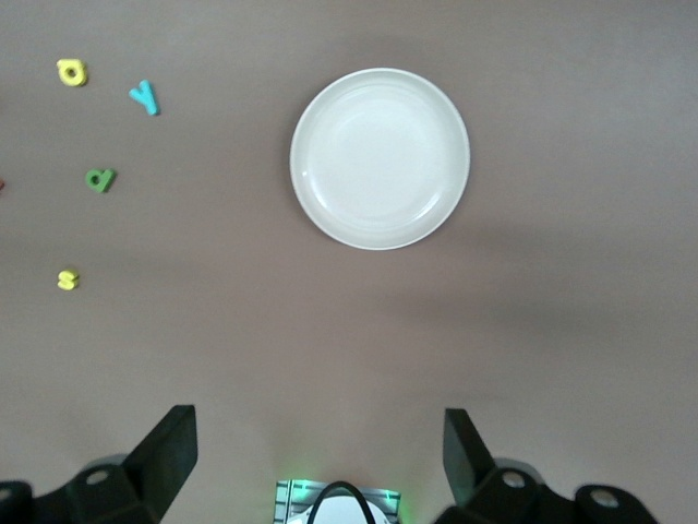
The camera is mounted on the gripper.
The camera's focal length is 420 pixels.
* **farther one between pixel (662, 438) and pixel (626, 186):** pixel (662, 438)
* **closer one (pixel (470, 68), pixel (245, 342)):** pixel (470, 68)
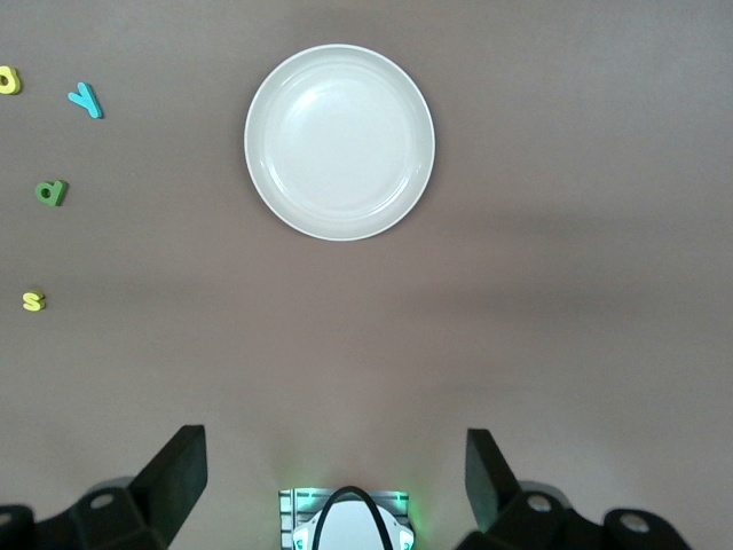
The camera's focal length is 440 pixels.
* **farther one between pixel (269, 23) and pixel (503, 419):** pixel (503, 419)
